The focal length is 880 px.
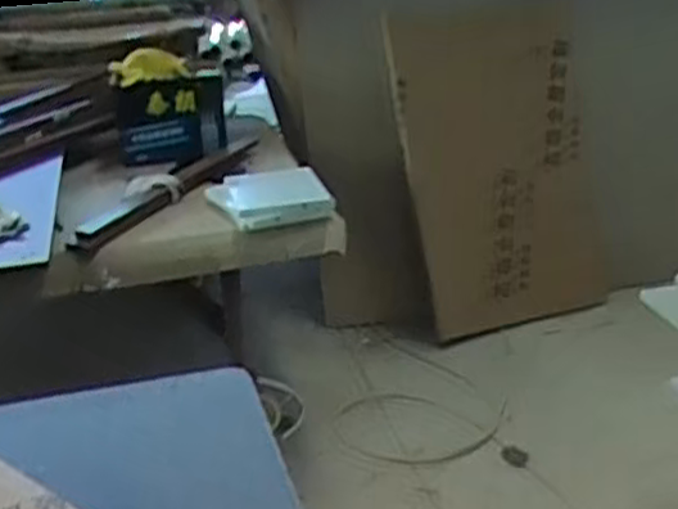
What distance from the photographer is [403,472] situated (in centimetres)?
200.3

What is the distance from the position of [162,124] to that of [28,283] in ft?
2.275

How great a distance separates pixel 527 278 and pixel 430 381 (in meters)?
0.484

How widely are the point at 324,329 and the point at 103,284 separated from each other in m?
0.875

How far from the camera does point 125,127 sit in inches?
87.05

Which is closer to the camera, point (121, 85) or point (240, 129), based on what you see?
point (121, 85)

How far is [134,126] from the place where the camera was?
220.8cm

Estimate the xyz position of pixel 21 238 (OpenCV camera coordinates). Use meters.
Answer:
(-0.638, -0.032, 1.738)

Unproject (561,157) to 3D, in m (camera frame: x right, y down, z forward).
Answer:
(0.663, -0.289, 2.660)

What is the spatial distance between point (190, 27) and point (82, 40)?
39.7 centimetres

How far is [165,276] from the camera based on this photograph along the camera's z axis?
6.072 ft

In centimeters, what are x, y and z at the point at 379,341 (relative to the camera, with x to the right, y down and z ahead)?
(11.6, 24.9, 253.1)

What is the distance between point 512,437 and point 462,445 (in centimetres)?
11.7

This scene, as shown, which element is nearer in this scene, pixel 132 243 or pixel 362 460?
pixel 132 243

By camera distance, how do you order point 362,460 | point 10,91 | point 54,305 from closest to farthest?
point 54,305 → point 362,460 → point 10,91

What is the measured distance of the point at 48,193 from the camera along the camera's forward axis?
6.411 ft

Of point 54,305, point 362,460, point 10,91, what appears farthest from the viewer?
point 10,91

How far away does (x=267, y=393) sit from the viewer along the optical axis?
2.196m

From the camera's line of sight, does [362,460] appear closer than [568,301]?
Yes

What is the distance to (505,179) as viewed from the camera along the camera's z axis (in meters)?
2.745

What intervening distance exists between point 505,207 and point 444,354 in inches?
20.41

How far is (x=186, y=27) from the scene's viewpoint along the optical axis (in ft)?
8.531

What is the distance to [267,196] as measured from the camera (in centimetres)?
194.0
